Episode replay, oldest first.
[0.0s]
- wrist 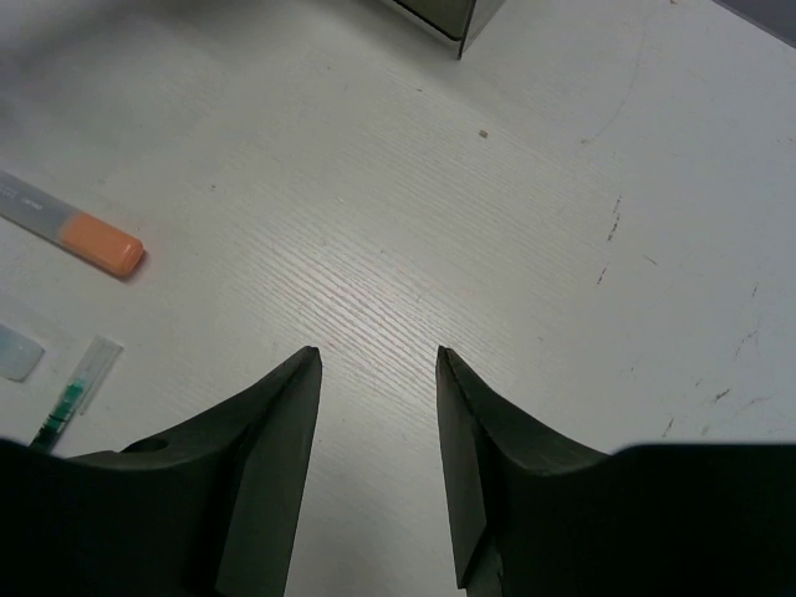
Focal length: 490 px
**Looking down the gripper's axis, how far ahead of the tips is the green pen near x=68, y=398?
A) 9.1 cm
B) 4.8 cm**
B

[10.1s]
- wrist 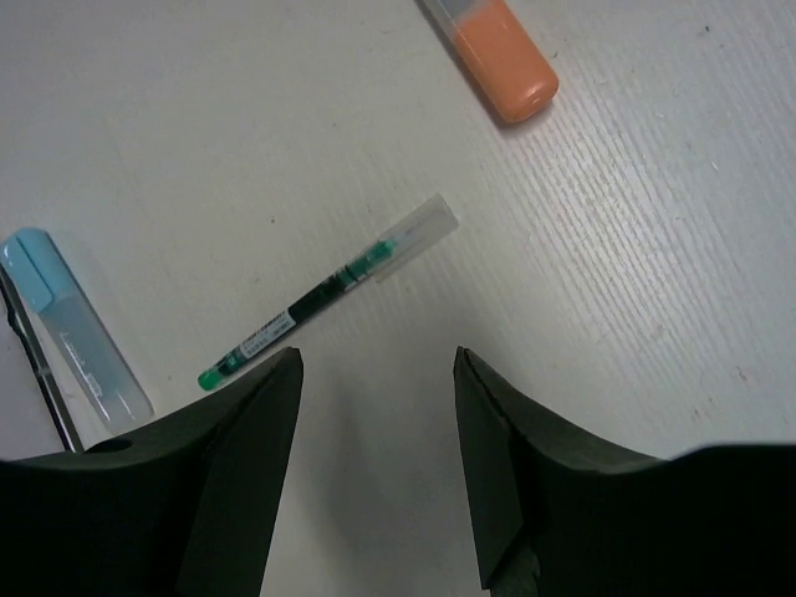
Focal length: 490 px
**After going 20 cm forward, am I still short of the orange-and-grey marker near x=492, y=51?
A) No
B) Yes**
A

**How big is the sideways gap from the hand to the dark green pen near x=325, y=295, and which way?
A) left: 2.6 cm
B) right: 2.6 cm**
A

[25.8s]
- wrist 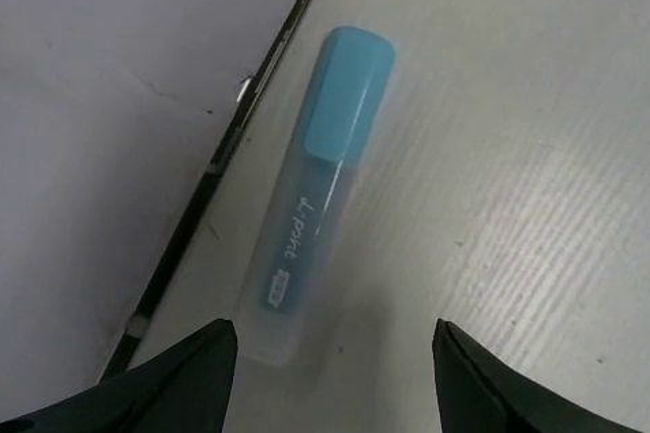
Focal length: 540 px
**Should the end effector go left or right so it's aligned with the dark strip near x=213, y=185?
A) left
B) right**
A

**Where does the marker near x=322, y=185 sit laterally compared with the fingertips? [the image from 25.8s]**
left: 0.5 cm

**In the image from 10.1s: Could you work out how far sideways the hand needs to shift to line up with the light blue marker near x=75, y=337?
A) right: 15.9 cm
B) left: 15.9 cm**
B

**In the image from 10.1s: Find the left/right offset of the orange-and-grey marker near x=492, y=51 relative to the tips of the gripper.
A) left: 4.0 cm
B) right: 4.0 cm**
B

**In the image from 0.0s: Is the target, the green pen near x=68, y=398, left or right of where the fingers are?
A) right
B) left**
B

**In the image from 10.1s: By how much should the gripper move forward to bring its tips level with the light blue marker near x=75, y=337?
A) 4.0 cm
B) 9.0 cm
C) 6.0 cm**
C

